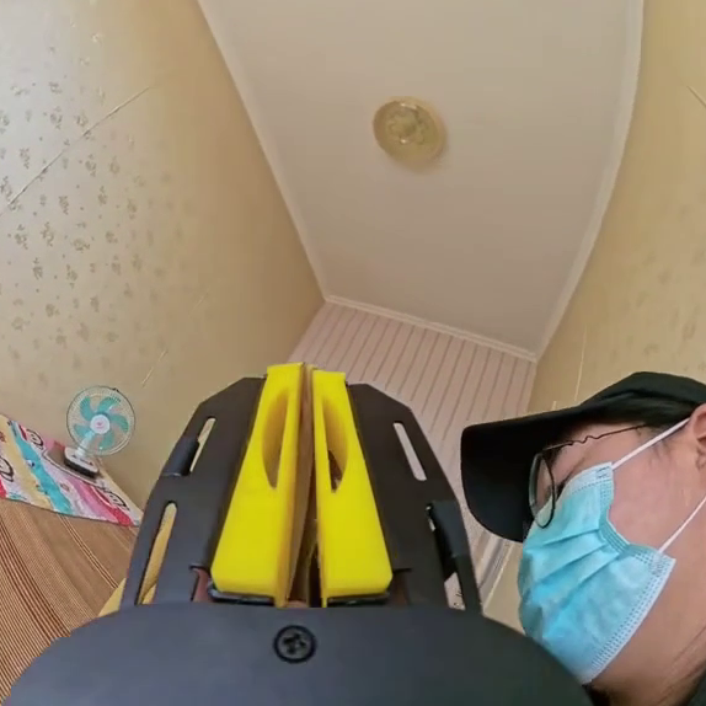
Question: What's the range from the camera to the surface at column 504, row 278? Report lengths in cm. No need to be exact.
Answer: 263cm

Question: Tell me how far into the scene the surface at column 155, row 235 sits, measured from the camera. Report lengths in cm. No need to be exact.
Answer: 180cm

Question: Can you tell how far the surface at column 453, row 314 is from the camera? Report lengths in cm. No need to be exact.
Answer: 328cm

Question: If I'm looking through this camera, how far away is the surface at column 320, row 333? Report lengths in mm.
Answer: 3656mm

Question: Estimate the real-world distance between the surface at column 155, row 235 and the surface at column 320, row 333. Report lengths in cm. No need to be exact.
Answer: 209cm

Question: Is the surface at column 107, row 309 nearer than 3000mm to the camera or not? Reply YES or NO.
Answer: YES

